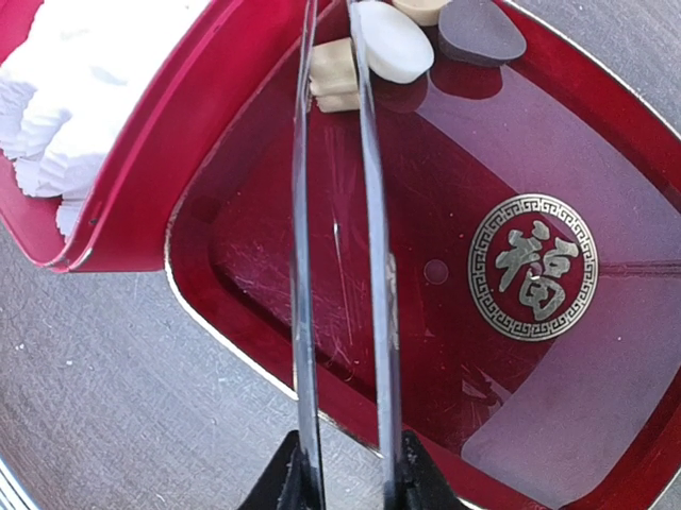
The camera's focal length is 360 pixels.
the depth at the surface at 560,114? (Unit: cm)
12.3
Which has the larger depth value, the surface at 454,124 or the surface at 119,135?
surface at 454,124
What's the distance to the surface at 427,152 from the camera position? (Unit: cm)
12.9
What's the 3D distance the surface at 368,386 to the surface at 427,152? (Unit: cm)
9.0
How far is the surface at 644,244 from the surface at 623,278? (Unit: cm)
1.9
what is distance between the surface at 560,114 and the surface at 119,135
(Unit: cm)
15.7
